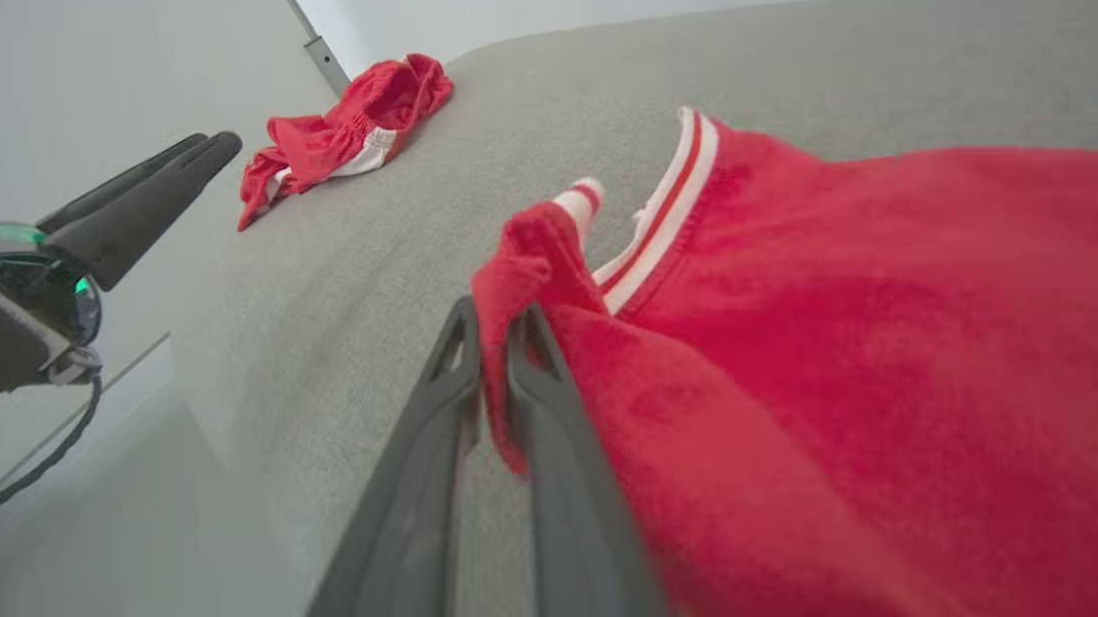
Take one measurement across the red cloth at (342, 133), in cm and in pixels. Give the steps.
Real size ≈ 23.0 cm
Endpoints: (241, 186), (448, 78)
Apparent size = √((448 - 241)² + (186 - 78)²) = 233 px
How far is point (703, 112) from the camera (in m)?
0.259
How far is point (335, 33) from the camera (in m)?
1.042
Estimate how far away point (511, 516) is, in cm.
17.0
